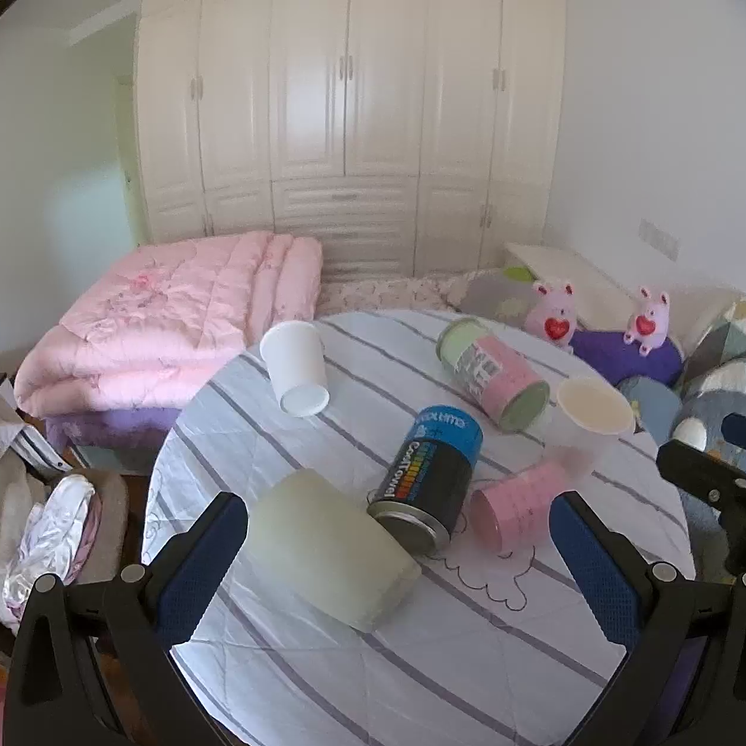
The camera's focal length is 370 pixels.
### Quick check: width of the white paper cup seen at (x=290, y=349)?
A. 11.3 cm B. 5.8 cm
B.

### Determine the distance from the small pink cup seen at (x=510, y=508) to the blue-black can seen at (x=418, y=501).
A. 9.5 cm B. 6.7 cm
B.

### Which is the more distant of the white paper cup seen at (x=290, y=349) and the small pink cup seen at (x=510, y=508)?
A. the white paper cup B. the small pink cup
A.

